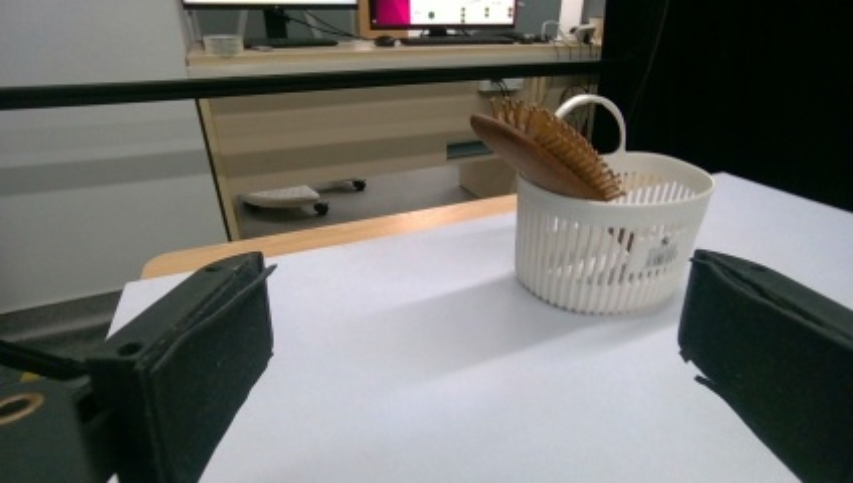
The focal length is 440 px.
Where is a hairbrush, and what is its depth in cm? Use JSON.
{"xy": [532, 137], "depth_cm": 28.3}
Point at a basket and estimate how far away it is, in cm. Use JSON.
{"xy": [602, 252], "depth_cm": 32.7}
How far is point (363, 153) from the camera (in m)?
1.529
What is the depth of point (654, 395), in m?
0.280
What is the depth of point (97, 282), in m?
1.343
